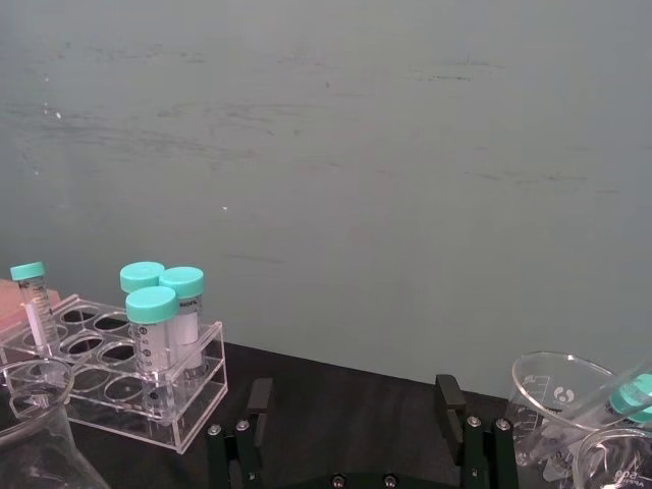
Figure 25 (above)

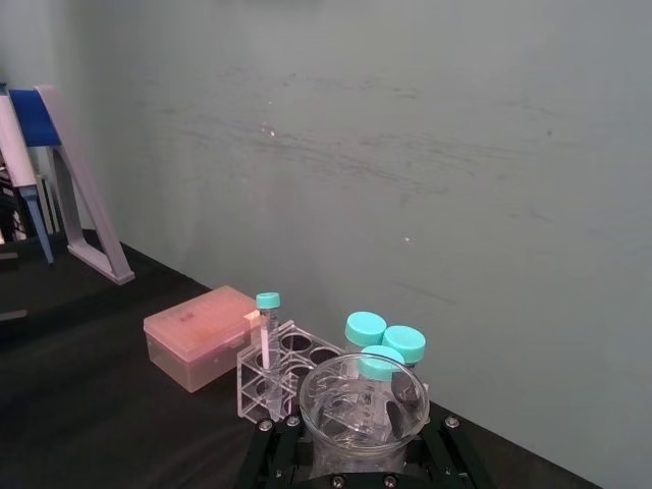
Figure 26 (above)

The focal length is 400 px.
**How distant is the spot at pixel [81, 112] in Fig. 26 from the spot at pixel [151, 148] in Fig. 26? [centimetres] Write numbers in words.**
thirty-eight centimetres

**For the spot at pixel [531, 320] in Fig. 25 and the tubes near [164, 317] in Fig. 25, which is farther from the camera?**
the spot at pixel [531, 320] in Fig. 25

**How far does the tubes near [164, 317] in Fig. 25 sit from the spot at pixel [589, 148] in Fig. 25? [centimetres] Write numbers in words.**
fifty-seven centimetres

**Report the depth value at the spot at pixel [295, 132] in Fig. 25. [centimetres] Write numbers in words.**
sixty-four centimetres

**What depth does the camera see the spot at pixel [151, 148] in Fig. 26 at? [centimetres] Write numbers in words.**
one hundred eleven centimetres

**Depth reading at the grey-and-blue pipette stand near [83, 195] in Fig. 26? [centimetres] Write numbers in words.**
fifty-six centimetres

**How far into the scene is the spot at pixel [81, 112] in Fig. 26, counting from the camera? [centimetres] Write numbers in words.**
one hundred twenty-eight centimetres

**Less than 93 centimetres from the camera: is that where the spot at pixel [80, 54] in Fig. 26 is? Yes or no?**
no

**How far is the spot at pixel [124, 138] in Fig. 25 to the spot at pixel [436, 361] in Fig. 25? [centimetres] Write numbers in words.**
sixty-nine centimetres

